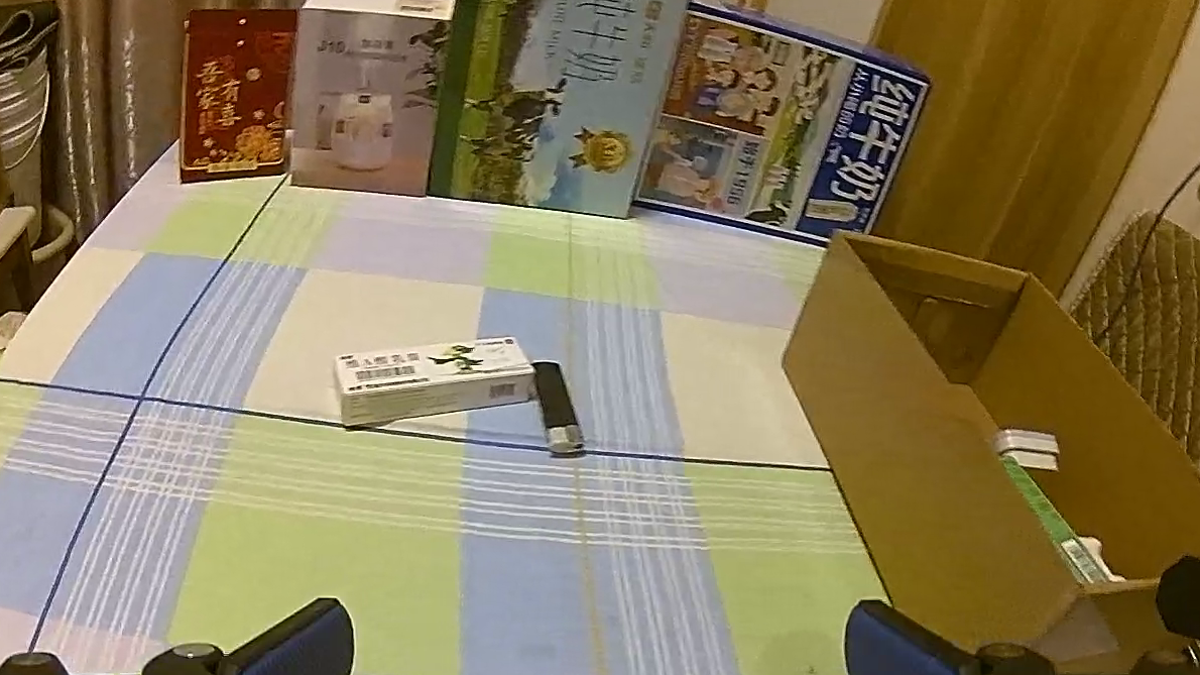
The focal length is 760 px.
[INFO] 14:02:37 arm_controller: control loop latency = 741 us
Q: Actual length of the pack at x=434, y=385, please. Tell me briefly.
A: About 12.8 centimeters.
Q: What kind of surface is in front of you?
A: It is a table or similar flat surface covered with a checked cloth in blue, green, white and pale purple.
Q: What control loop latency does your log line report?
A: 741 us
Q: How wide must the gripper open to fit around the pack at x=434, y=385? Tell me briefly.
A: My estimate is 4.6 centimeters.
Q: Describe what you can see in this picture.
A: A small white box and a black object with a silver end lie on a checked cloth, with an open cardboard box on the right, several colourful printed packages standing at the back, and two dark gripper tips at the bottom edge.
